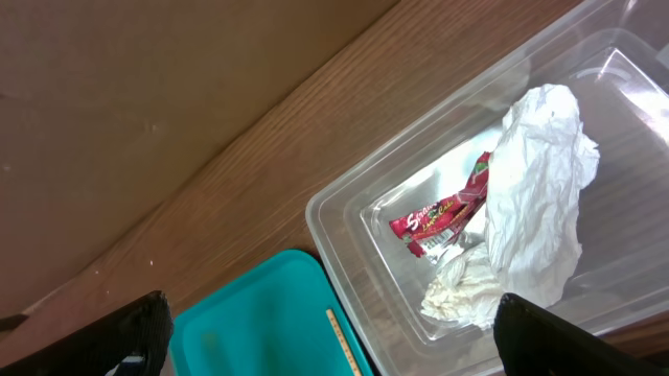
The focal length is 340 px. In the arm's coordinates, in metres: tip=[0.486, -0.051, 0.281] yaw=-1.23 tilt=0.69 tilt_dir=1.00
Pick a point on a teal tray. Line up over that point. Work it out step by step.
Teal tray: at (256, 330)
Going straight down, the gripper lands at: (455, 245)
Gap right in the picture ≈ -0.260 m
Gap up in the picture ≈ -0.125 m
Picture right, in the arm's axes = (cos(yaw), sin(yaw)) = (cos(-1.23), sin(-1.23)) = (0.334, -0.942)
Picture up, in the arm's axes = (-sin(yaw), cos(yaw)) = (0.942, 0.334)
Move = gap right × picture right + gap up × picture up = -0.260 × (0.334, -0.942) + (-0.125) × (0.942, 0.334) = (-0.205, 0.203) m
Target = tip + move = (0.486, -0.051) + (-0.205, 0.203) = (0.281, 0.152) m
Distance to move = √((-0.205)² + 0.203²) = 0.289 m
Already lined up (within 0.02 m)? 0.289 ≥ 0.02, so no
